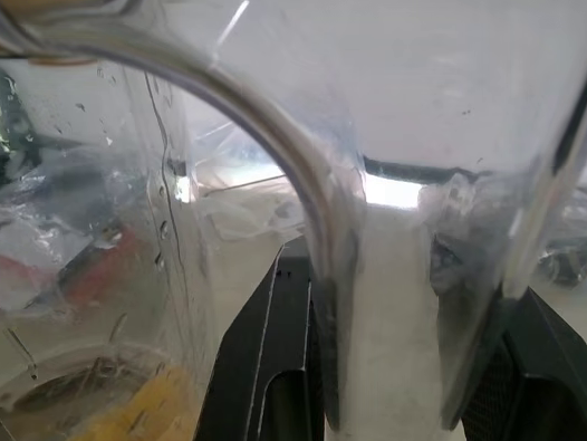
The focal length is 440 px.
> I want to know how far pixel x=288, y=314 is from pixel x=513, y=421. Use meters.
Roughly 0.036 meters in a straight line.
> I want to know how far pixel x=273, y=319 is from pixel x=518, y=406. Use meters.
Roughly 0.037 meters in a straight line.
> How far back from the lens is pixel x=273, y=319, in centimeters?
About 6.7 centimeters from the camera.
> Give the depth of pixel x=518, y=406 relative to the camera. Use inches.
2.4 inches.
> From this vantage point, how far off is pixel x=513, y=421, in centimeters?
Pixel x=513, y=421 sits about 6.2 centimeters away.
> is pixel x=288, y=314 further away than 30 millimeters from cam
yes
